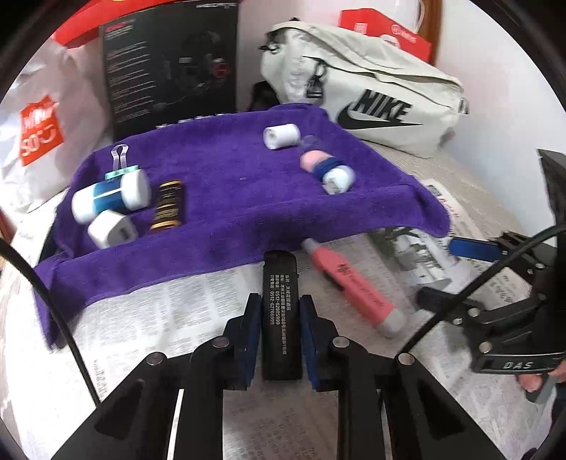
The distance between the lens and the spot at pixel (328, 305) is 13.0 cm.
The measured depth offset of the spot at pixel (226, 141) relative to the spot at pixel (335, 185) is 6.8 cm.
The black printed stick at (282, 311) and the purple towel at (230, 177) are 14.4 cm apart.
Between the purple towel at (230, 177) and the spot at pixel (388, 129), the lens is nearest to the purple towel at (230, 177).
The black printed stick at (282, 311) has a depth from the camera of 11.3 cm.
